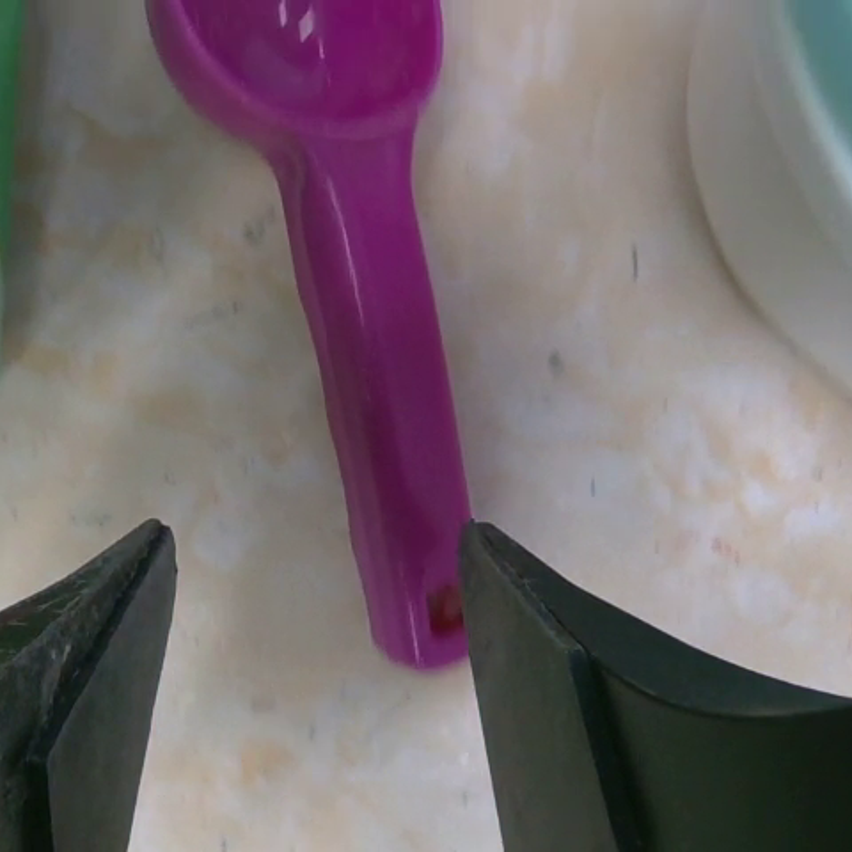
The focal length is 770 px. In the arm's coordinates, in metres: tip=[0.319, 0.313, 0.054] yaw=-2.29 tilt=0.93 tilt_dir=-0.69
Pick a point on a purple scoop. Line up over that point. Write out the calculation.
Purple scoop: at (371, 355)
Where the gripper would land: (327, 525)
Error right in the image: about 0.010 m
Error up in the image: about 0.037 m
Image right, in the arm's axes = (cos(yaw), sin(yaw)) = (cos(-2.29), sin(-2.29)) = (-0.659, -0.752)
Image up, in the arm's axes = (-sin(yaw), cos(yaw)) = (0.752, -0.659)
Move = error right * image right + error up * image up = 0.010 * (-0.659, -0.752) + 0.037 * (0.752, -0.659) = (0.021, -0.032) m
New position = tip + move = (0.319, 0.313) + (0.021, -0.032) = (0.340, 0.281) m
Length of the move = sqrt(0.021^2 + (-0.032)^2) = 0.038 m
Lined up before the move (within 0.02 m)? 0.038 >= 0.02, so no
